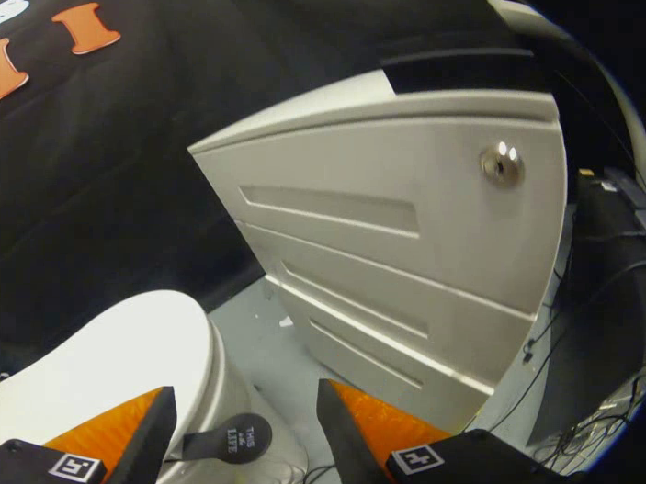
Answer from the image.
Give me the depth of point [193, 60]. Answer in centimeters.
82.1
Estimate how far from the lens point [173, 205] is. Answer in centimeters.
95.4
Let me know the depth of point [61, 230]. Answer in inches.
27.8
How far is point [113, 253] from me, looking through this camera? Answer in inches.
33.8
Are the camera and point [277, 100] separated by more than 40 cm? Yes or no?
Yes.
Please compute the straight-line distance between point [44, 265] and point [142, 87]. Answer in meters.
0.788
